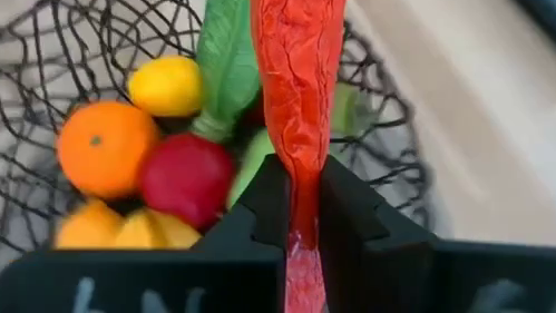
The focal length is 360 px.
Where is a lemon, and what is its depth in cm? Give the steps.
Position in the image: (165, 82)
Opposite edges: (164, 57), (164, 116)
Apparent span = 116 - 57 = 59 px
Actual span ≈ 4.8 cm
Depth = focal length × actual span / apparent span = 360 × 4.8 / 59 = 29.3 cm
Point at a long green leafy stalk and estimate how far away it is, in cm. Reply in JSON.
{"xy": [225, 49], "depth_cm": 23.9}
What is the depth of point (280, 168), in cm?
9.1
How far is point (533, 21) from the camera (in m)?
0.359
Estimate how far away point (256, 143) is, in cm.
24.0
